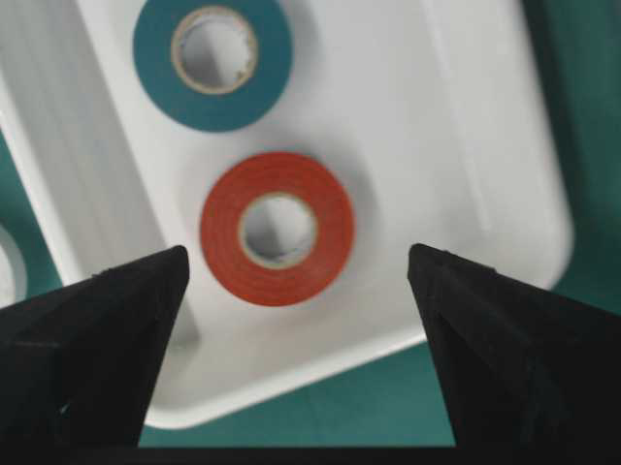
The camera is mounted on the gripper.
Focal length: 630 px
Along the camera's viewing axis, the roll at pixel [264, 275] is 11.8 inches out.
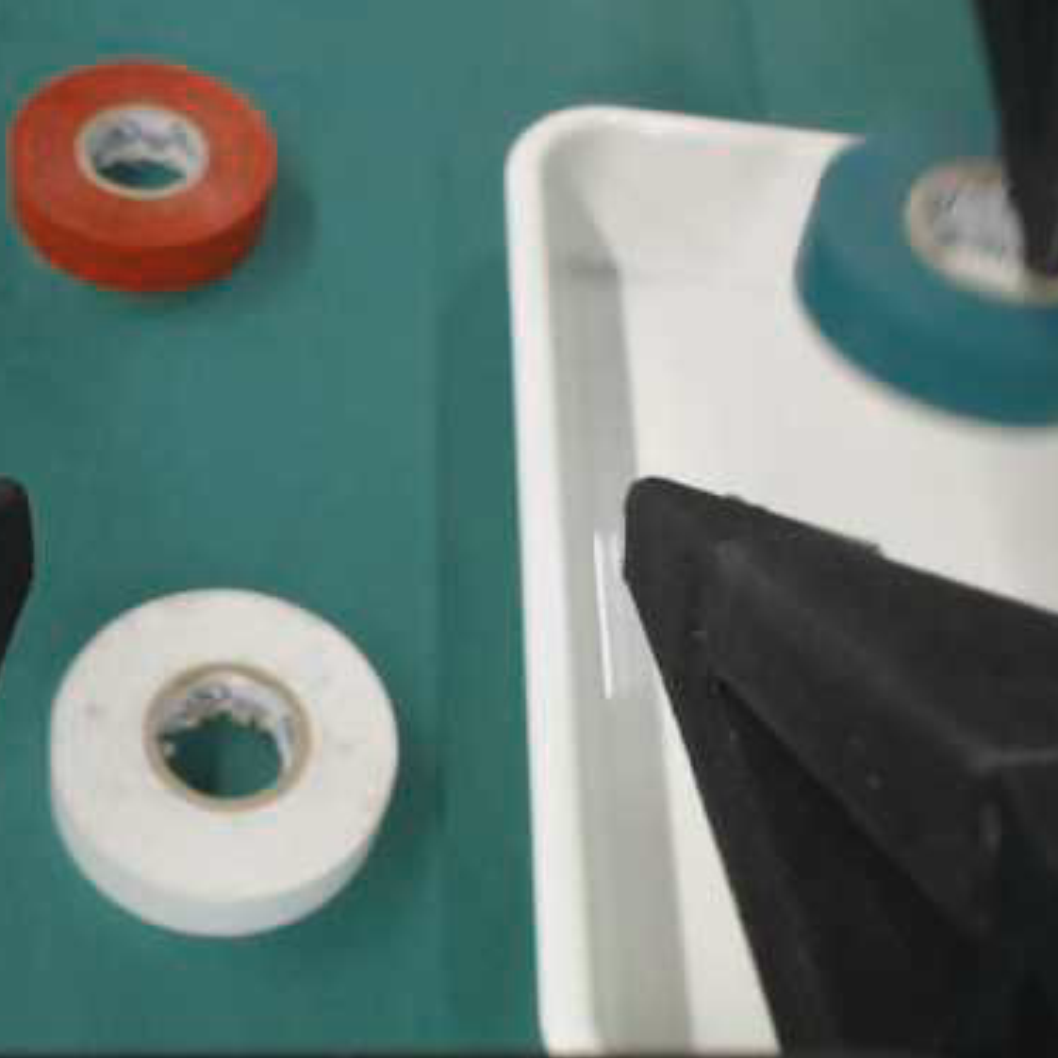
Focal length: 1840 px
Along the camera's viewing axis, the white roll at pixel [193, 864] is 15.2 inches out.
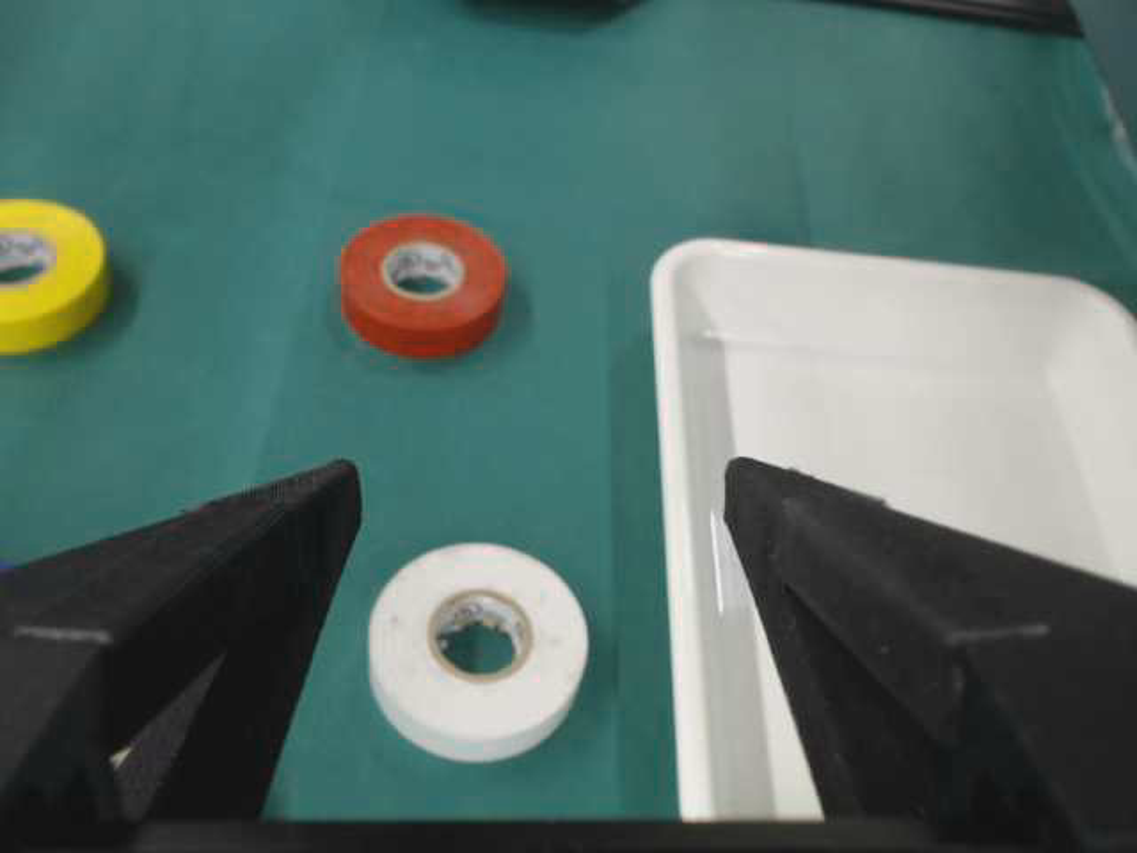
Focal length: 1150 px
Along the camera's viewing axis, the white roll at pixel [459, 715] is 15.0 inches out.
